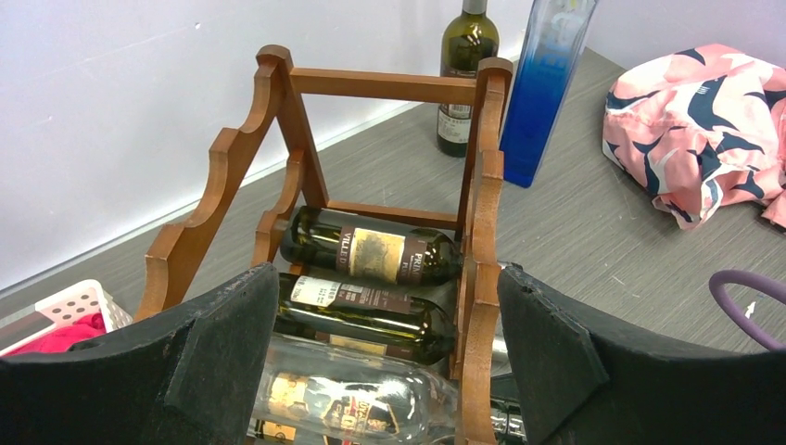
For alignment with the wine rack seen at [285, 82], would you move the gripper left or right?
left

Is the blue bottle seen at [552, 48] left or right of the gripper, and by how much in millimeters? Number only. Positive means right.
178

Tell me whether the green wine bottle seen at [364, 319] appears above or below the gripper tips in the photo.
below

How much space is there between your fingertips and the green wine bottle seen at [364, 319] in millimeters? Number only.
275

